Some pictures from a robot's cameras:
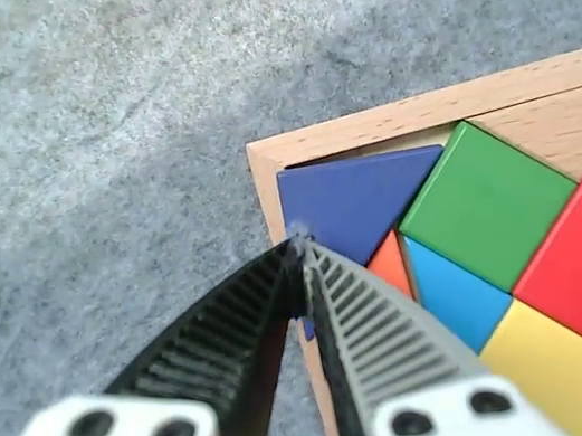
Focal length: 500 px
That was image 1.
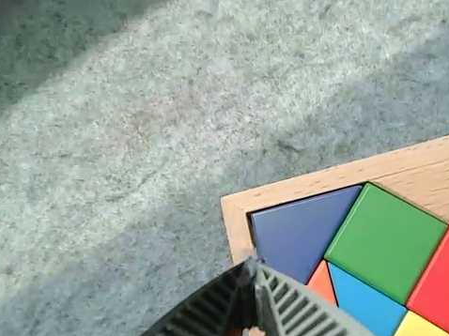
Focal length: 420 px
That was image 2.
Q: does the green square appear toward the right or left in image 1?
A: Right
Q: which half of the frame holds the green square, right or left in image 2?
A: Right
